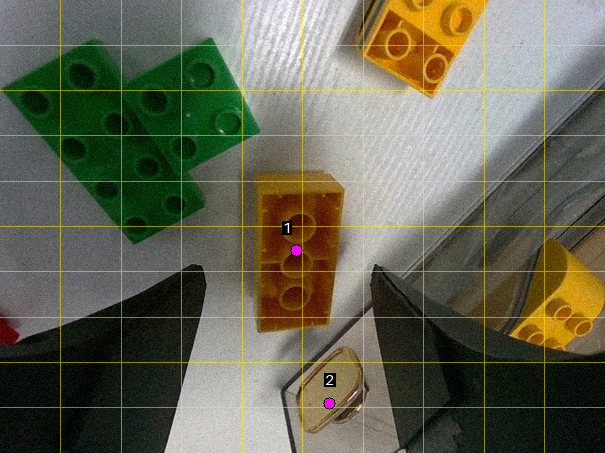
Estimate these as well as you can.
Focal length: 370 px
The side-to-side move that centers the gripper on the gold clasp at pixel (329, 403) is 0.7 inches right.
